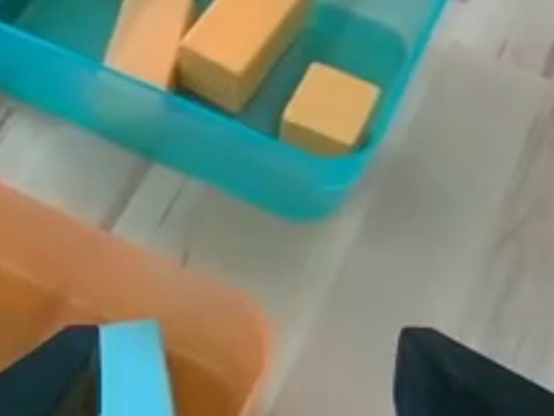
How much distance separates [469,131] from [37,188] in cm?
18.2

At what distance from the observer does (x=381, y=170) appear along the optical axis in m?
0.354

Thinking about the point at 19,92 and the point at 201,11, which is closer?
the point at 19,92

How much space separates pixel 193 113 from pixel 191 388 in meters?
0.101

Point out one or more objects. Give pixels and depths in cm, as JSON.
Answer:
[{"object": "green tray", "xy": [89, 16], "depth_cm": 37.8}]

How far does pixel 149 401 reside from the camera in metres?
0.273

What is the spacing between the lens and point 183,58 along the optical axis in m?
0.347

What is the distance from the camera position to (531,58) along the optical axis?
38.3 cm

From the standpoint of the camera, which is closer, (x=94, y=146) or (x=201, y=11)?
(x=94, y=146)

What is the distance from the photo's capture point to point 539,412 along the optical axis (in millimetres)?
83

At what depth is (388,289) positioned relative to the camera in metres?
0.330

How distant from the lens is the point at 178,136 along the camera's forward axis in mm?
316

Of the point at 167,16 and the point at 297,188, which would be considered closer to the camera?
the point at 297,188

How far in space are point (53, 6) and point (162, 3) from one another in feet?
0.178

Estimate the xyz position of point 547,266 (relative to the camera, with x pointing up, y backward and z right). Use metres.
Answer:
(-0.023, -0.338, 0.103)

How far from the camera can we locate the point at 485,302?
1.083 feet

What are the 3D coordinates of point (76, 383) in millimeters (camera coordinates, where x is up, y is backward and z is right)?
(-18, -85, -21)

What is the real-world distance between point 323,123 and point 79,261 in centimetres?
10.7
